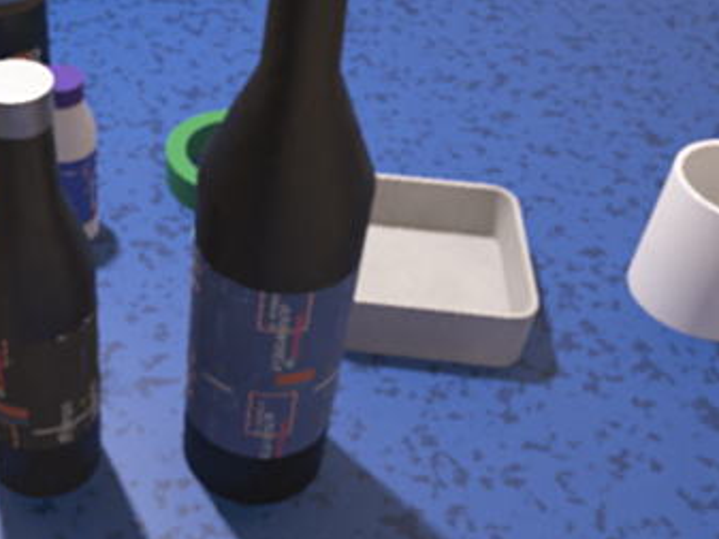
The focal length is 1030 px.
How far is the bottle seen at (x=30, y=295) from where the picture was taken? Answer in a sentence.
=> Along the camera's viewing axis, the bottle seen at (x=30, y=295) is 41.8 centimetres out.
Tell me the distance from the viewpoint to the point at (x=77, y=167). Answer in a sentence.
=> The camera is separated from the point at (x=77, y=167) by 61.4 centimetres.
Work out how far the point at (x=579, y=101) is from the camera's viewpoint. Tell me briefly.
=> The depth at the point at (x=579, y=101) is 87.1 centimetres.
